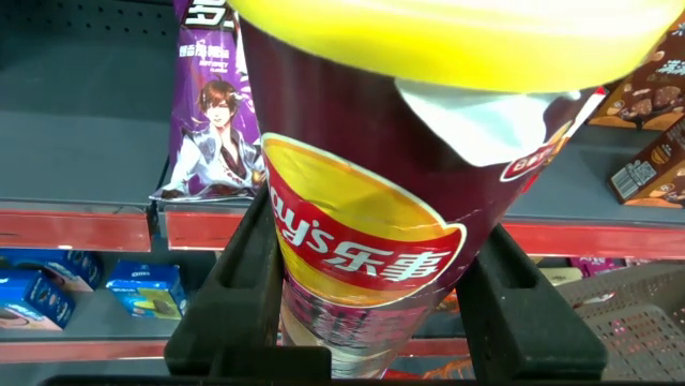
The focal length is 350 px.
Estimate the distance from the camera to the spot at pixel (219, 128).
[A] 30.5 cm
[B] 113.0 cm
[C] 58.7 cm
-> [A]
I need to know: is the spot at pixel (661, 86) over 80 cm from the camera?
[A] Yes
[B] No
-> [B]
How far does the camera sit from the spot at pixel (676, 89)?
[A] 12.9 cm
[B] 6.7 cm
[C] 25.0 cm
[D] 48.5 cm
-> [D]
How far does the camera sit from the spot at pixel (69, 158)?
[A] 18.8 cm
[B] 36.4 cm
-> [B]
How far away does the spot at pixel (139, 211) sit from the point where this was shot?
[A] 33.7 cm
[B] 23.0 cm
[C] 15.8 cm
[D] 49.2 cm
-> [A]
